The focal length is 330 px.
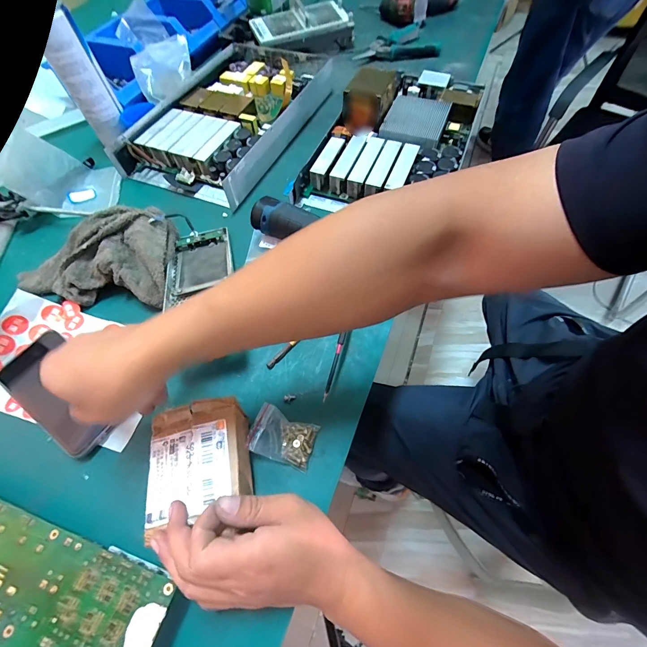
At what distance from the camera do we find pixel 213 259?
0.443 metres

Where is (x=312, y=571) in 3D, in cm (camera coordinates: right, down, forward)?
(-0.8, 17.9, 23.8)

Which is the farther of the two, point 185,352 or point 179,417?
point 179,417

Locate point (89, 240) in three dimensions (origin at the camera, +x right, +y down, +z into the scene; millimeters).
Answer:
(-300, -107, 425)

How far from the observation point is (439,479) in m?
0.489

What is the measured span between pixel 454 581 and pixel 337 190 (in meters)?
1.024

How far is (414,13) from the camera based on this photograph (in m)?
0.826

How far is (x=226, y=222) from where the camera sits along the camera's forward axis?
51.0 centimetres

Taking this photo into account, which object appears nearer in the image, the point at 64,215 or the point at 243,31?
the point at 64,215

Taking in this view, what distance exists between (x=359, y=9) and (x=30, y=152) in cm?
95.9

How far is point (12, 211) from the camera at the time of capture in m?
0.509

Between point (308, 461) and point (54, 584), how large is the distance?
22.0cm

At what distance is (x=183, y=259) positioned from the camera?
45.7cm

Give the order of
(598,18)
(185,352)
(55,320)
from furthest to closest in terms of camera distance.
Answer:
1. (598,18)
2. (55,320)
3. (185,352)

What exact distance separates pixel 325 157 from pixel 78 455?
501mm

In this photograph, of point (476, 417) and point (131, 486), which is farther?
point (476, 417)

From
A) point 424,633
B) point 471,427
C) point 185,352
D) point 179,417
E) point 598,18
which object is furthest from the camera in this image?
point 598,18

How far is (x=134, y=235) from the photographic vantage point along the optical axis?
1.420ft

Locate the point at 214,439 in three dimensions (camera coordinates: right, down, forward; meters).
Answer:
(-0.097, 0.103, 0.295)

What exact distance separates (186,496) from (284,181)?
482 millimetres

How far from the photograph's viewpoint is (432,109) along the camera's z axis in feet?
1.868

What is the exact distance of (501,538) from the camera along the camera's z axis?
43.5 centimetres

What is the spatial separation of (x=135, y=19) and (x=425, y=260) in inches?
38.83
